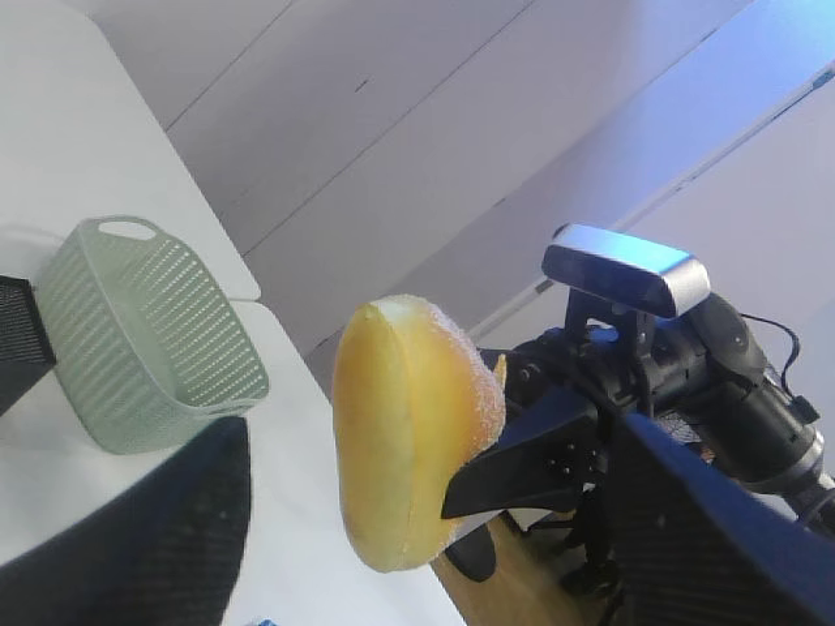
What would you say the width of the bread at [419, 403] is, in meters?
About 0.07 m, judging by the image.
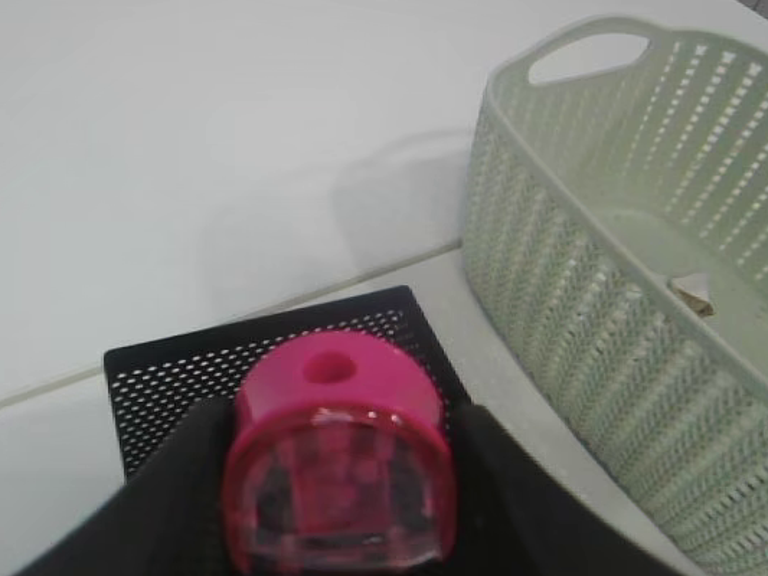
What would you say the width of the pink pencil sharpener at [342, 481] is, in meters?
About 0.03 m, judging by the image.
